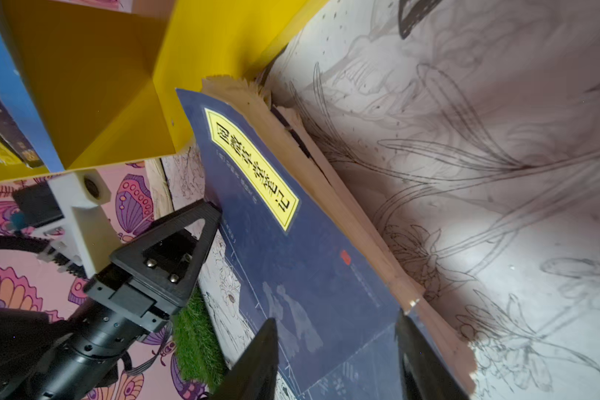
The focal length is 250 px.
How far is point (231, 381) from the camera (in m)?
0.066
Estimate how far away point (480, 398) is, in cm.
13.9
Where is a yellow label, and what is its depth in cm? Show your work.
Location: (228, 137)
Endpoints: (206, 108), (292, 215)
Size in the image = √((292 - 206)² + (215 - 108)²) = 137 px
Actual size ≈ 9.4 cm
Depth = focal length × actual size / size in the image = 250 × 9.4 / 137 = 17.2 cm
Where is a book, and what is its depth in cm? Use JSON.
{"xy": [321, 276], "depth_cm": 14.4}
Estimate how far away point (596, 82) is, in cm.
8.2
